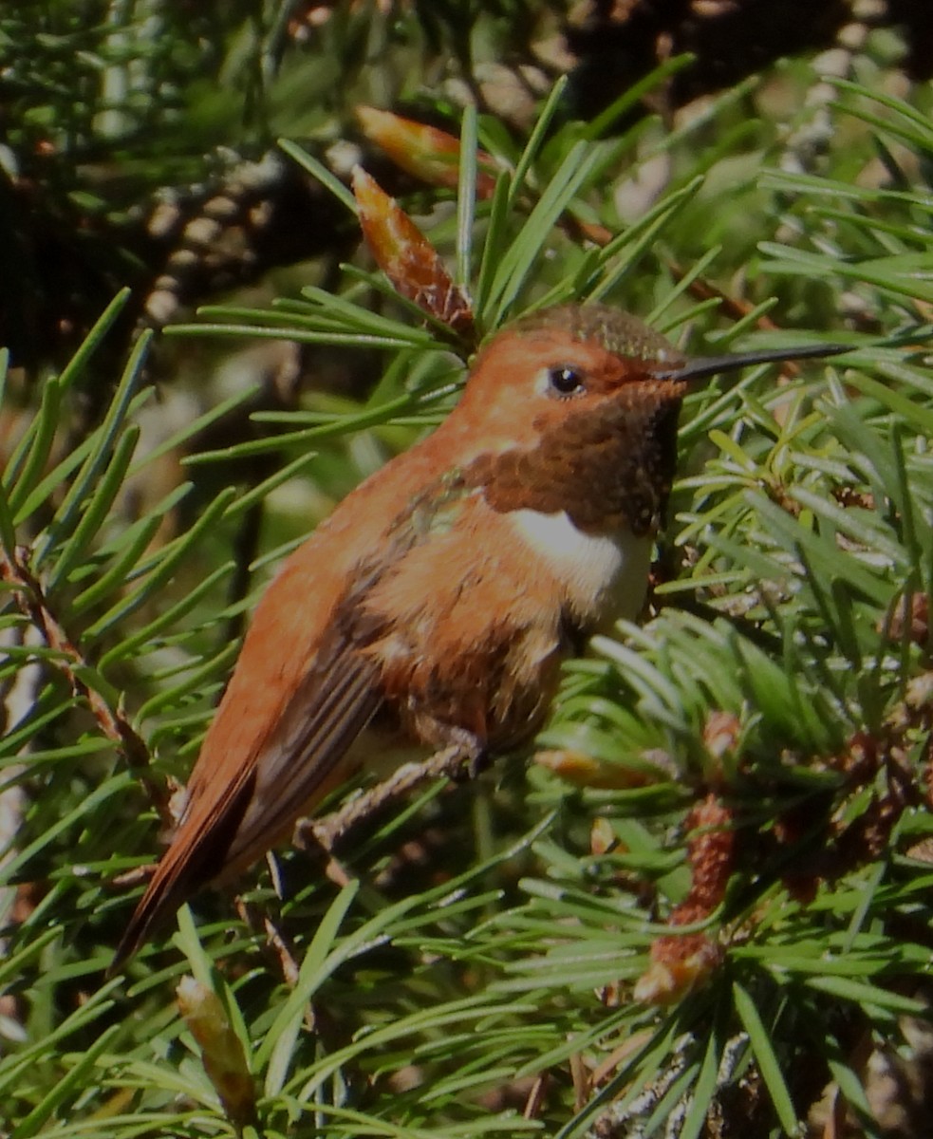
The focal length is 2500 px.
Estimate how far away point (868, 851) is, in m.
0.151
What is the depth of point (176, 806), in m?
0.198
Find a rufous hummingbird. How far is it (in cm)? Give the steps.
Position in the image: (444, 583)
Opposite edges: (114, 964), (672, 349)
Apparent size = √((672 - 114)² + (964 - 349)²) = 830 px
True size ≈ 7.0 cm
Distance = focal length × true size / apparent size = 2500 × 7.0 / 830 = 21.1 cm
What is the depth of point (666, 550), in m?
0.200
